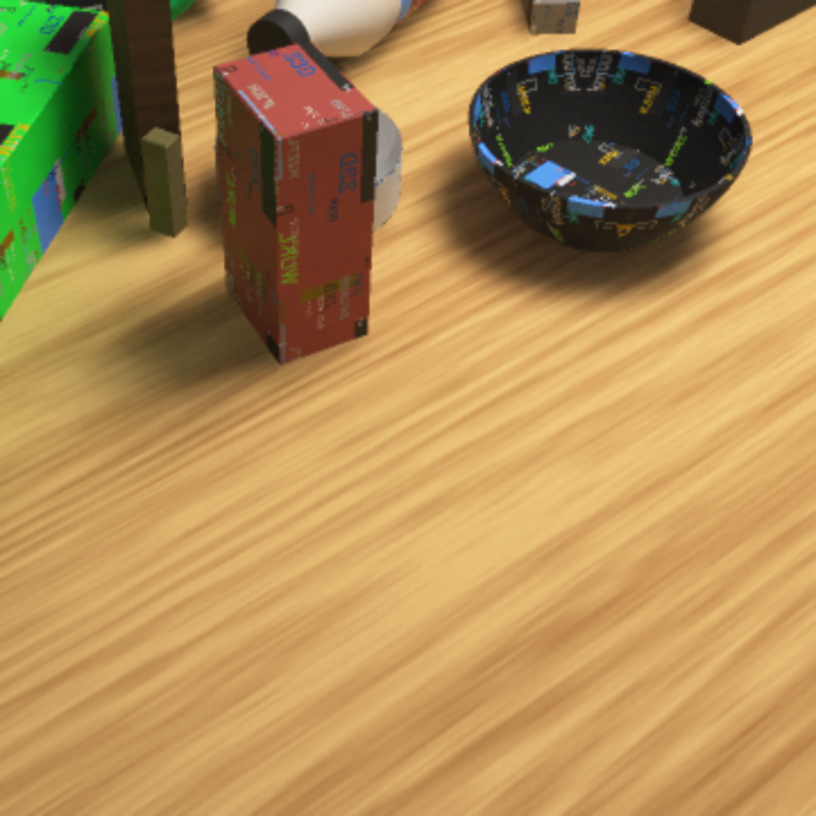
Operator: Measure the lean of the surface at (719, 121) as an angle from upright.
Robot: 18 deg
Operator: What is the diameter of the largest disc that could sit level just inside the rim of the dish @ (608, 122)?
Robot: 118 mm
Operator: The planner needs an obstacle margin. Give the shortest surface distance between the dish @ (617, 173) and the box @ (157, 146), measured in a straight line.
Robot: 127 mm
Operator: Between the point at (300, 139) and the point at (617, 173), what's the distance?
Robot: 215 mm
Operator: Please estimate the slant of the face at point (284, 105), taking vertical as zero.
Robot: 90 deg
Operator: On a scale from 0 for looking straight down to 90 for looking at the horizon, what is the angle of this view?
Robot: 44 deg
